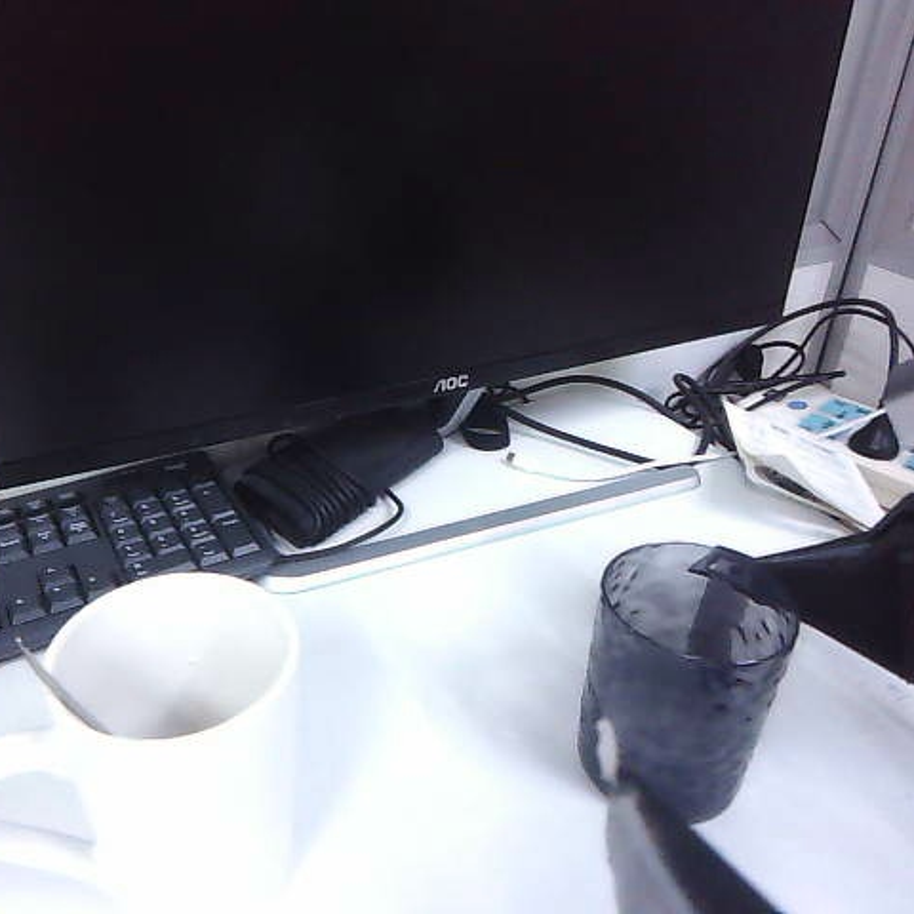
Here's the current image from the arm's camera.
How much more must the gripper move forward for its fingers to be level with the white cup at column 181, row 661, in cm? 19.6
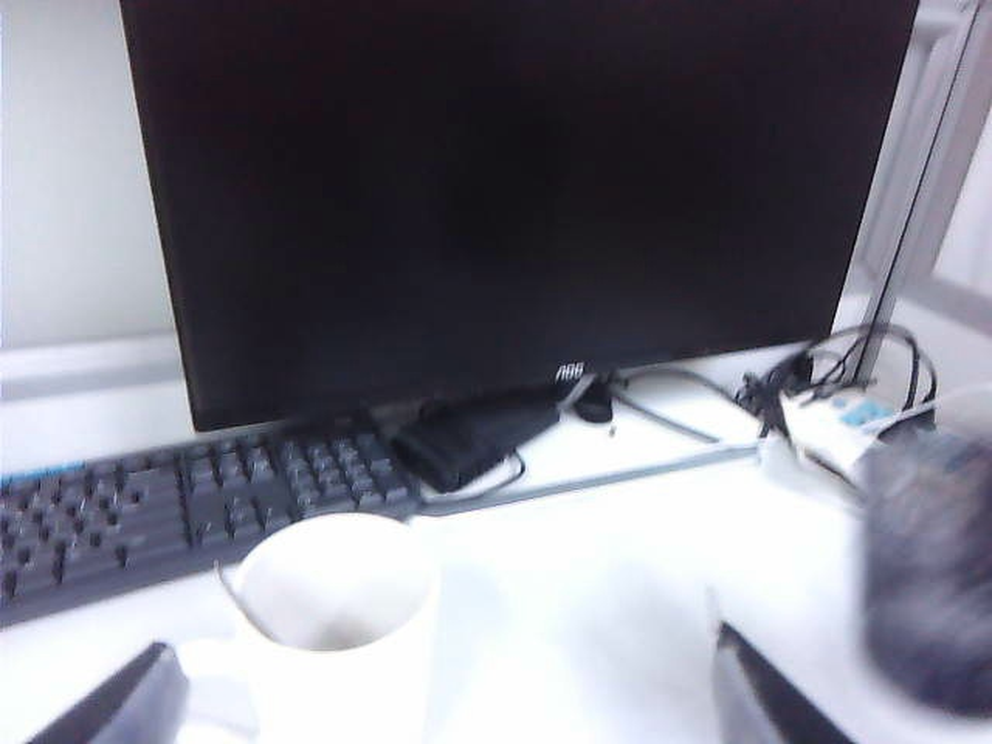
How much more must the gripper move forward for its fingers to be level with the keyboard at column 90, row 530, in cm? 27.8
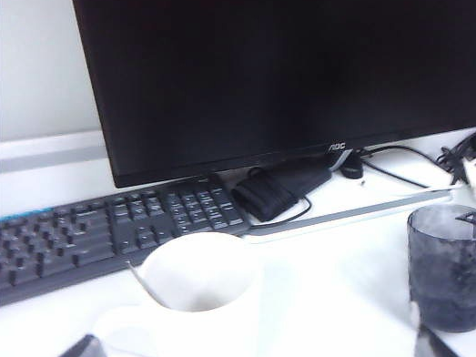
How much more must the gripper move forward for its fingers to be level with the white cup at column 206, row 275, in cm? 19.5
